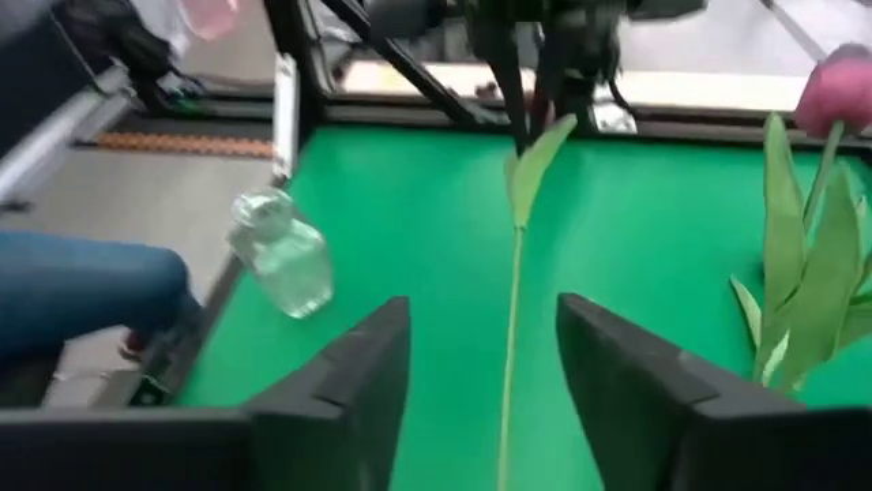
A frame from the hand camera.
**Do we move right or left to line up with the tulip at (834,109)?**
right

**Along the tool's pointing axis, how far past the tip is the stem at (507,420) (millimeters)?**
about 190 millimeters

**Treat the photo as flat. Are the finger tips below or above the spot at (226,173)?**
below

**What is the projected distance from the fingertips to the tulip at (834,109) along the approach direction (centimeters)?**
about 13.2 centimeters

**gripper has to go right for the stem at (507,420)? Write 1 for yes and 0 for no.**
1

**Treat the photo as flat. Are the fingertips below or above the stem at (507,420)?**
above

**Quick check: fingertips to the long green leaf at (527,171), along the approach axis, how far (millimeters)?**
about 189 millimeters

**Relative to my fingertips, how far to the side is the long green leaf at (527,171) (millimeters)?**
right: 50 millimeters

